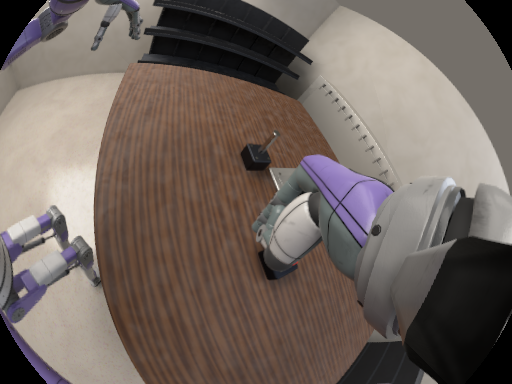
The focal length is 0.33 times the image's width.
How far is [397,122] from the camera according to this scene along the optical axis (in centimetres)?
122.3

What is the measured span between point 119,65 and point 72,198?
6.018ft

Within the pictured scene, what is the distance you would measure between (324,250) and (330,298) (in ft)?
0.641

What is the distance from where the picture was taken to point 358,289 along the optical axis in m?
0.046

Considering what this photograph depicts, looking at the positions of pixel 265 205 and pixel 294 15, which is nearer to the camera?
pixel 265 205

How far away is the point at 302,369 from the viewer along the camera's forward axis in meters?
0.320

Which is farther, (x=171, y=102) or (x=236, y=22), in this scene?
(x=236, y=22)

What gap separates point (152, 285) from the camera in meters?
0.287

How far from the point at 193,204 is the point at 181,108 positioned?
1.317 feet

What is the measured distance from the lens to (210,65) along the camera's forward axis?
1.387 m

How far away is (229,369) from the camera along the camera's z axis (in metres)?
0.254

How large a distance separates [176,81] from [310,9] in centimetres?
243.2

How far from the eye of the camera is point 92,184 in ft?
2.759

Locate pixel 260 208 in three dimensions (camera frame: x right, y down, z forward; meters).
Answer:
(0.014, 0.053, 0.543)

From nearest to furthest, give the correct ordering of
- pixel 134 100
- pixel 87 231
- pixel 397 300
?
1. pixel 397 300
2. pixel 134 100
3. pixel 87 231

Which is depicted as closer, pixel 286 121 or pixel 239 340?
pixel 239 340

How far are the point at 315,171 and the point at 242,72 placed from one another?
2.086m

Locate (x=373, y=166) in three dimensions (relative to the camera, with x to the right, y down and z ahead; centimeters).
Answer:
(91.6, -19.9, 110.4)

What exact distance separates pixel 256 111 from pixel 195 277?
793 mm

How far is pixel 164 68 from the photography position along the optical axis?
2.074ft

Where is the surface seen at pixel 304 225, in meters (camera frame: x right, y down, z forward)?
(0.025, 0.018, 0.086)

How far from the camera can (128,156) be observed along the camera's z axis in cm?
38.2

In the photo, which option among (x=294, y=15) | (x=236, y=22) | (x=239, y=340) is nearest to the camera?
(x=239, y=340)
